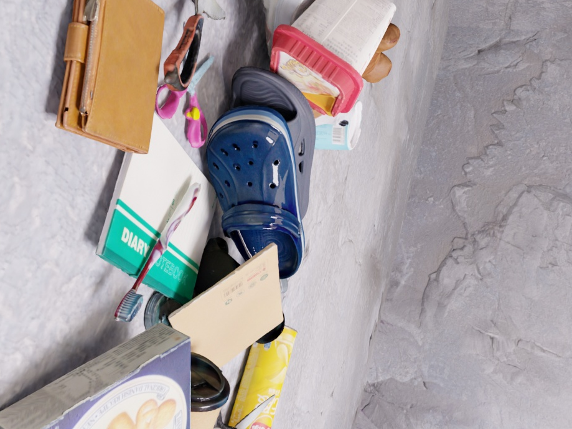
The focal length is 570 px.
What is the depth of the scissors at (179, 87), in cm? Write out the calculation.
Edges: (200, 14), (191, 146)
Real size across the view ≈ 14.0 cm
Apparent size = √((200 - 191)² + (146 - 14)²) = 132 px
Depth = focal length × real size / apparent size = 570 × 14.0 / 132 = 60.5 cm
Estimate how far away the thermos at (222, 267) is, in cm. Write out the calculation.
Edges: (205, 245), (277, 337)
Real size across the view ≈ 16.2 cm
Apparent size = √((277 - 205)² + (337 - 245)²) = 117 px
Depth = focal length × real size / apparent size = 570 × 16.2 / 117 = 78.9 cm
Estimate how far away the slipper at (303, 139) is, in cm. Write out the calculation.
Edges: (233, 75), (309, 196)
Real size across the view ≈ 18.6 cm
Apparent size = √((309 - 233)² + (196 - 75)²) = 143 px
Depth = focal length × real size / apparent size = 570 × 18.6 / 143 = 74.1 cm
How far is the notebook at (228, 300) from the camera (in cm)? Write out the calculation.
Edges: (169, 322), (277, 246)
Real size across the view ≈ 16.4 cm
Apparent size = √((277 - 169)² + (322 - 246)²) = 132 px
Depth = focal length × real size / apparent size = 570 × 16.4 / 132 = 70.8 cm
